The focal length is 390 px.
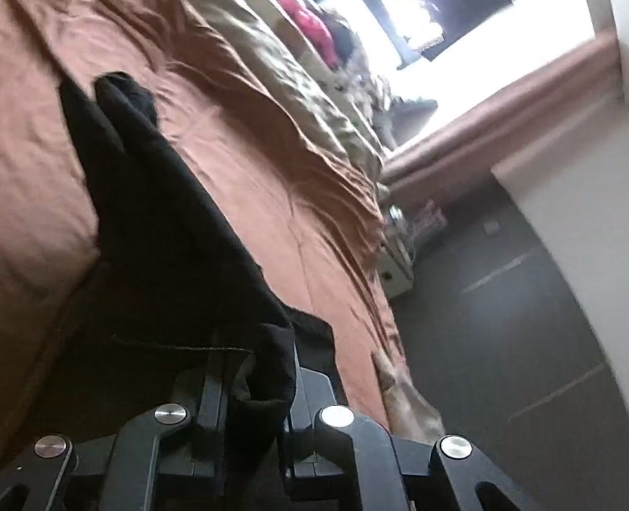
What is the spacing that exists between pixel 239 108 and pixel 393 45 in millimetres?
1792

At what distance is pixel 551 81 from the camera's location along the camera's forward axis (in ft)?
5.854

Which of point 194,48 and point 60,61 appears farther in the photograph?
point 194,48

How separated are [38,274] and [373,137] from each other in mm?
1963

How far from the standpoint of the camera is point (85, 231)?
0.928 ft

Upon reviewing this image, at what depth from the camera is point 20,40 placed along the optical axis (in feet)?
1.008

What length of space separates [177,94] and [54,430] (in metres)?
0.613

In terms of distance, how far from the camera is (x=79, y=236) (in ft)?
0.902

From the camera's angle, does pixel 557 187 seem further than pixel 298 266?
Yes

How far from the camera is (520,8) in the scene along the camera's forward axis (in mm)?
1928

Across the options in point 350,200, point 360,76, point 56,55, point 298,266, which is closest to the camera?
point 56,55

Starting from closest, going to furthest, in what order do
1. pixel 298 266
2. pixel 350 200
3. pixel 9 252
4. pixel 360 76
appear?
pixel 9 252 < pixel 298 266 < pixel 350 200 < pixel 360 76

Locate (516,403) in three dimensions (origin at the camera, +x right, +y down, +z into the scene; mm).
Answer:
(922, 652, 1480)

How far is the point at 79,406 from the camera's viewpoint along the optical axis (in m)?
0.190

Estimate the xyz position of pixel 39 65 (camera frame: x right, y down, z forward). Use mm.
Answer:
(-309, -221, 326)

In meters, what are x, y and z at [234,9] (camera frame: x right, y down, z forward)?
(-0.211, -0.725, 0.966)

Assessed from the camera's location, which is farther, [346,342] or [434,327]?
[434,327]

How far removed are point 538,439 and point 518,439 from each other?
0.305 feet

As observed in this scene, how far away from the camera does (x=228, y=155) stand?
67.1 centimetres

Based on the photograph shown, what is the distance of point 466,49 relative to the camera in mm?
2125

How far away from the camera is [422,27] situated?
1.979 metres

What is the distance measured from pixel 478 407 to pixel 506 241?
883mm

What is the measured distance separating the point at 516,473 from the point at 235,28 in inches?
76.17
